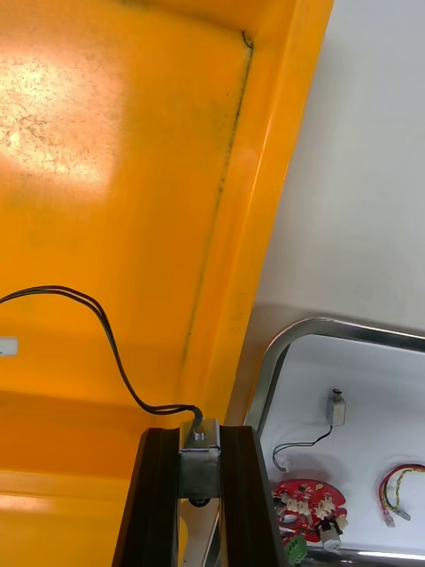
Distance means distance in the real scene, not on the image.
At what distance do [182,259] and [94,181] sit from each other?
0.077m

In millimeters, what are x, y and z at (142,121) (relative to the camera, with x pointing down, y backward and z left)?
(-97, -219, 39)

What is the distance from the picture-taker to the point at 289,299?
0.852 feet

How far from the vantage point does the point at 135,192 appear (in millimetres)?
229

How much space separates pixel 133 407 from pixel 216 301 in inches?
4.97

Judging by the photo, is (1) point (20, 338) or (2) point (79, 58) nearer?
(2) point (79, 58)

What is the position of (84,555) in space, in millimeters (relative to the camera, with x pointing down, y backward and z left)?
(242, -297, 103)

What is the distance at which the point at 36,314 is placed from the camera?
0.794ft

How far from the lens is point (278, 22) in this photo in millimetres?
172

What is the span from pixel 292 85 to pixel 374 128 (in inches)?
4.24

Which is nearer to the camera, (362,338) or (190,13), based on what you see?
(190,13)

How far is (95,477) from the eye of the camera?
20.3 cm

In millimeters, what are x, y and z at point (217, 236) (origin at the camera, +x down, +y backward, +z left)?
(-25, -228, -9)

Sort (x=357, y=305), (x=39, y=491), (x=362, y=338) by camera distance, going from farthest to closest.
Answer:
(x=357, y=305) → (x=362, y=338) → (x=39, y=491)

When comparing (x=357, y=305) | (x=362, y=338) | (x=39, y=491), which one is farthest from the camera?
(x=357, y=305)

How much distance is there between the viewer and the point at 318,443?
29.2cm

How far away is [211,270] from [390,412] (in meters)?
0.204

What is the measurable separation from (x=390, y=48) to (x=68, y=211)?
23.5 cm

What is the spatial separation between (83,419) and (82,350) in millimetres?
50

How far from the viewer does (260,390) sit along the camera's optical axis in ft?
0.794

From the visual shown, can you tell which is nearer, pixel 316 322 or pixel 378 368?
pixel 316 322

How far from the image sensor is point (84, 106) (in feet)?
0.700

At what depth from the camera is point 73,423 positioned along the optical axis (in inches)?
9.57
